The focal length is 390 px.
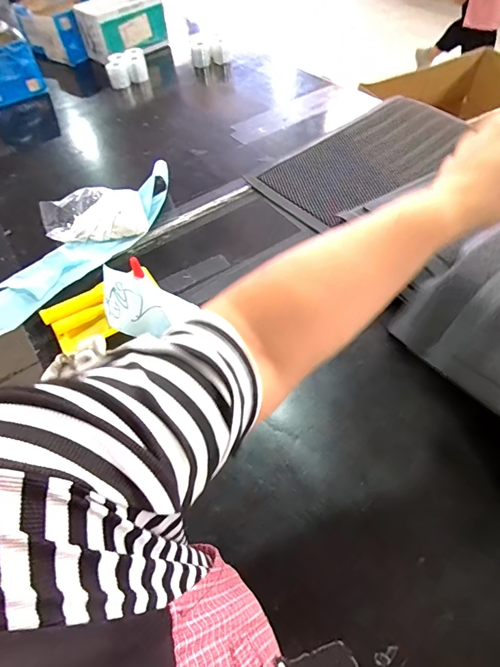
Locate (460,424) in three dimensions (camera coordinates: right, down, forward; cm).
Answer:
(31.3, 13.6, 57.6)

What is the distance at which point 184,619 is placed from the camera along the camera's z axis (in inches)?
8.55

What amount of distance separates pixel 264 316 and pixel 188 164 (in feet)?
2.92

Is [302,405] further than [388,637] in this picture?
Yes

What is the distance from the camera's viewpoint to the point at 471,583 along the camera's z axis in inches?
18.27

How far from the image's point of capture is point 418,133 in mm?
1040

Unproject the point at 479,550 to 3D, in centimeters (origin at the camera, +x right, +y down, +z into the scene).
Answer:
(28.5, 27.0, 48.1)

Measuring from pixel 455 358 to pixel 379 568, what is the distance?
32.8cm

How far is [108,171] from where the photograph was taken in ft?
4.09

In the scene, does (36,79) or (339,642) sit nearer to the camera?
(339,642)

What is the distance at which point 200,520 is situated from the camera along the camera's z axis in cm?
52.5

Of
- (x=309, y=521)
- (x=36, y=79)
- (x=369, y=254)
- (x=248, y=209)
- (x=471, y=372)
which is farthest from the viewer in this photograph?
(x=36, y=79)

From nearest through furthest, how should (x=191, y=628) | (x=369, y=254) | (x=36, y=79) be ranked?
1. (x=191, y=628)
2. (x=369, y=254)
3. (x=36, y=79)

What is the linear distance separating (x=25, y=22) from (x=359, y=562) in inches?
71.89

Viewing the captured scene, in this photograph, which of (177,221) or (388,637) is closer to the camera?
(388,637)

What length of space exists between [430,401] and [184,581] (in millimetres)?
490

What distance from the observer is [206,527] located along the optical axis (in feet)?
1.71

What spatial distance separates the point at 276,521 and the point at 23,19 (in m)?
1.73

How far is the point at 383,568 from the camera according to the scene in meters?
0.49

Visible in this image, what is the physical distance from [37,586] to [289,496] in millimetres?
438

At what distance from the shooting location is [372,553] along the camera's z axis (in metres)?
0.50

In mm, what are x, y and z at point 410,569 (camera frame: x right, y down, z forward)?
(202, 296, 485)

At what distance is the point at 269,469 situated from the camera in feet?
1.85
